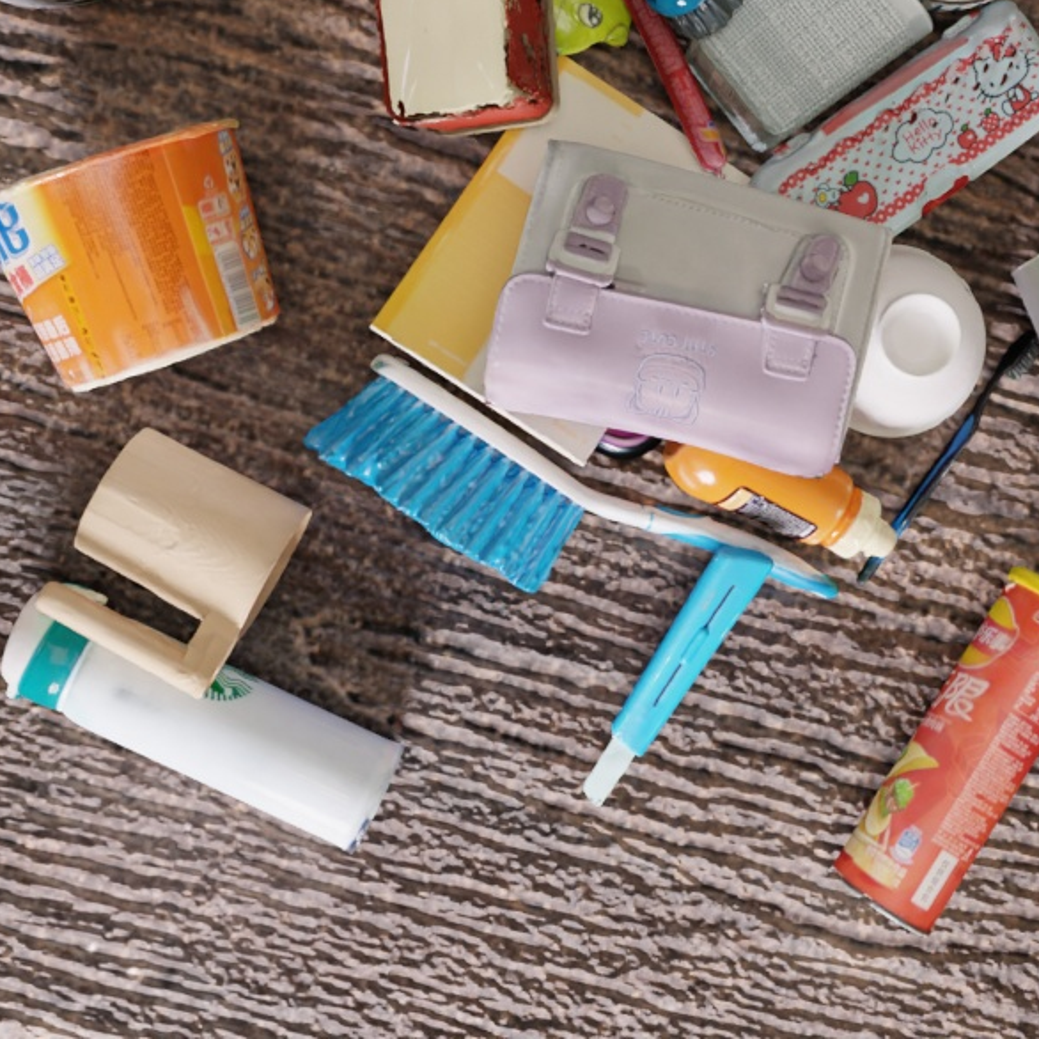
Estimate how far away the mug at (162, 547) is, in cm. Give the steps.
Edges: (231, 468), (124, 659)
Actual size across the line of sight ≈ 12.1 cm
Size in pixels = √((231 − 124)² + (659 − 468)²) = 219 px
Focal length ≈ 1630 px
Distance = focal length × actual size ÷ size in pixels = 1630 × 12.1 ÷ 219 = 90.1 cm
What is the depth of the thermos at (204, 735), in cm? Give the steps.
Edges: (12, 632), (381, 801)
Actual size across the line of sight ≈ 22.9 cm
Size in pixels = √((381 − 12)² + (801 − 632)²) = 406 px
Distance = focal length × actual size ÷ size in pixels = 1630 × 22.9 ÷ 406 = 91.9 cm
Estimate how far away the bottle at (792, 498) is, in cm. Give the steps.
Edges: (665, 446), (896, 538)
Actual size across the line of sight ≈ 14.7 cm
Size in pixels = √((896 − 665)² + (538 − 446)²) = 249 px
Distance = focal length × actual size ÷ size in pixels = 1630 × 14.7 ÷ 249 = 96.2 cm
